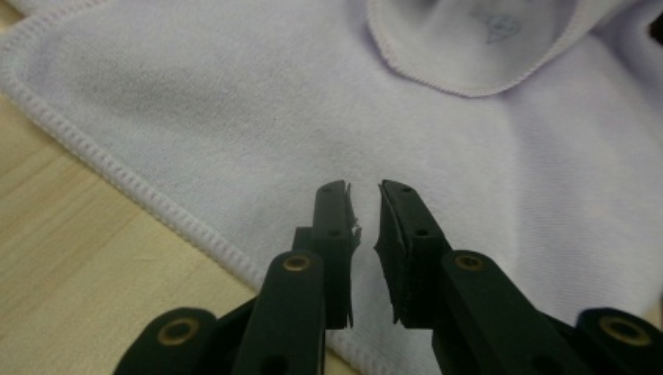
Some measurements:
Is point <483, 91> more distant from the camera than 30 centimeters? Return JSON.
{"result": false}
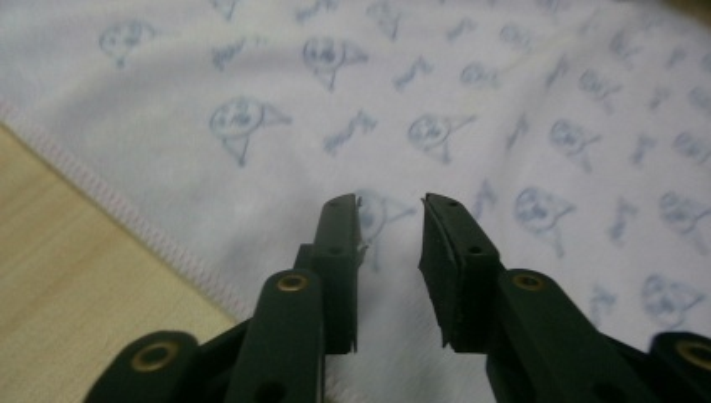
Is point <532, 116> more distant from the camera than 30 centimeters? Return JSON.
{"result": false}
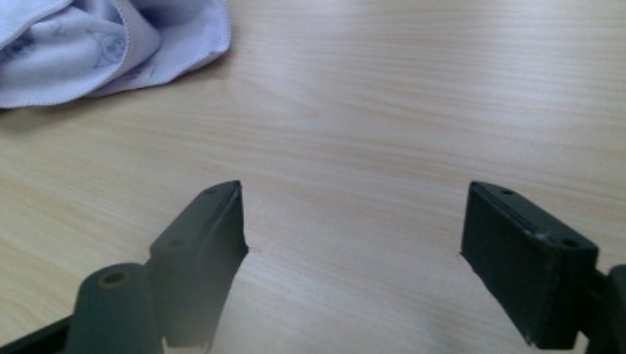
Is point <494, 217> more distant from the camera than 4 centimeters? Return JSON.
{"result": true}
